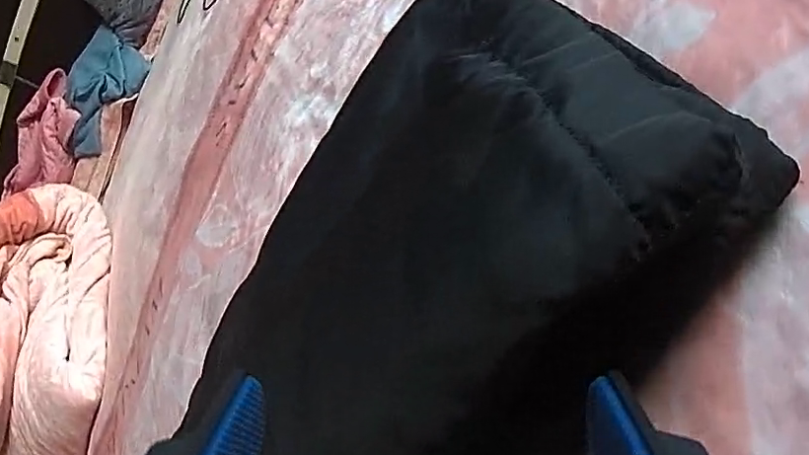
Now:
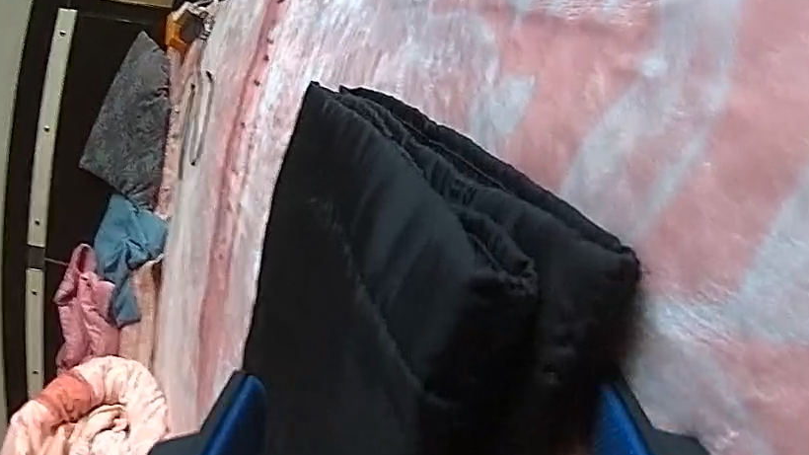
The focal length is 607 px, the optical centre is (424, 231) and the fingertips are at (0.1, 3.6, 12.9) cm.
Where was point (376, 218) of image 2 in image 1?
[573, 79]
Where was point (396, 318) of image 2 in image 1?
[608, 156]
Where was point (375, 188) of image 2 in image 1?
[565, 54]
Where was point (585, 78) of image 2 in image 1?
[770, 27]
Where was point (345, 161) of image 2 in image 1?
[522, 28]
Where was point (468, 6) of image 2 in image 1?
out of view
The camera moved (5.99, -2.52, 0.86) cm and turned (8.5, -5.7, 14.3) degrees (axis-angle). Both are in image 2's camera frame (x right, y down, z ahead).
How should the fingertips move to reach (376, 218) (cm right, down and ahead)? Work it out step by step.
In image 1: (573, 79)
Lens distortion: small
Without the rotation = (573, 79) rotated by (-8.5, 5.7, -14.3) degrees = (601, 129)
Shift in x = 601 - 376 = 225 px
Pixels from centre = 601 - 424 = 177 px
Depth = (focal length * move right - pixels from centre * move ahead) / shift = (607 * 5.99 - 177 * 0.86) / 225 = (3635.93 - 152.22) / 225 = 3483.71 / 225 = 15.5 cm
Right of the camera = (x - centre x) * depth / focal length = (376 - 424) * 15.5 / 607 = -1.2 cm
Down from the camera = (y - centre y) * depth / focal length = (218 - 231) * 15.5 / 607 = -0.3 cm
From the fingertips = (right, down, depth) - fingertips = (-1.2, -0.3, 15.5) - (0.1, 3.6, 12.9) = (-1.3, -3.9, 2.6) cm
Is that point where the fingertips would close? no
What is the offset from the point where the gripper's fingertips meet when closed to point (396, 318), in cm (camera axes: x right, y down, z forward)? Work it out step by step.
In image 1: (608, 156)
Lens distortion: small
Without the rotation = (608, 156) rotated by (-8.5, 5.7, -14.3) degrees = (659, 193)
Shift in x = 659 - 396 = 263 px
Pixels from centre = 659 - 424 = 235 px
Depth = (focal length * move right - pixels from centre * move ahead) / shift = (607 * 5.99 - 235 * 0.86) / 263 = (3635.93 - 202.1) / 263 = 3433.83 / 263 = 13.1 cm
Right of the camera = (x - centre x) * depth / focal length = (396 - 424) * 13.1 / 607 = -0.6 cm
Down from the camera = (y - centre y) * depth / focal length = (318 - 231) * 13.1 / 607 = 1.9 cm
From the fingertips = (right, down, depth) - fingertips = (-0.6, 1.9, 13.1) - (0.1, 3.6, 12.9) = (-0.7, -1.7, 0.2) cm
Is that point where the fingertips would close? maybe
